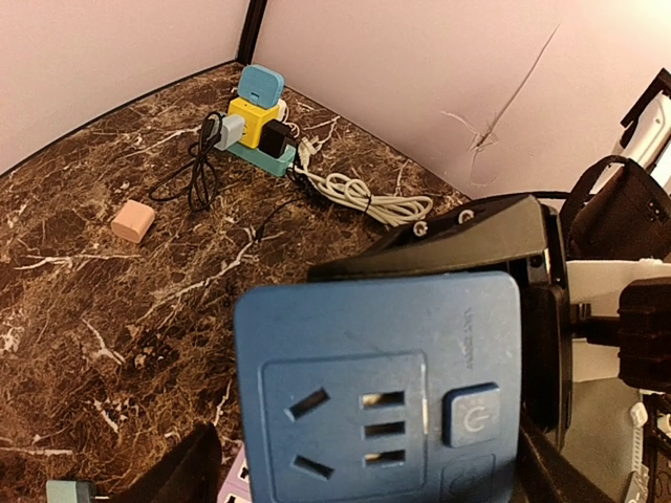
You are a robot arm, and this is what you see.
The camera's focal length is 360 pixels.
### Which is the far one, the surface at (259, 394) or the surface at (528, 140)?
surface at (528, 140)

### Which is the far one, the surface at (210, 386) or the surface at (401, 255)?
surface at (210, 386)

### Which is the far one, the surface at (553, 224) or the surface at (22, 342)?
surface at (22, 342)

### Please determine how far apart the surface at (210, 386) and the surface at (61, 361) are. (Unit: mm) Leave out the unit.
166

### How far off is the surface at (61, 361) from whoever took this picture in mm? Leave out the unit.
293

